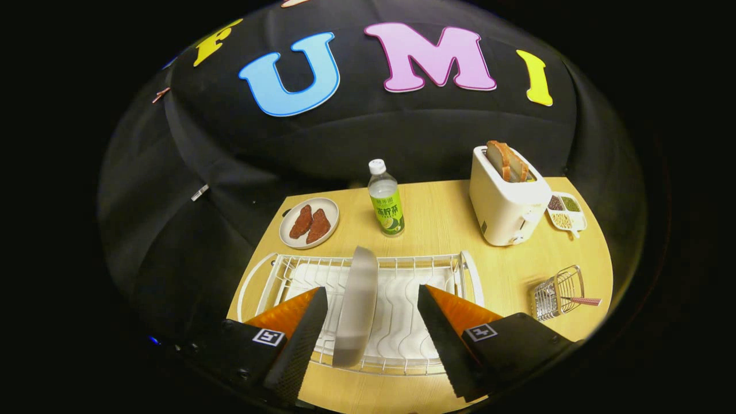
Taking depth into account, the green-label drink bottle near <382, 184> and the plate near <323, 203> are 305 mm apart.
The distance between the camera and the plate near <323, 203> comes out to 598 mm.
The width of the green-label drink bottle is 55 mm.
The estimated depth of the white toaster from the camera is 264 mm.
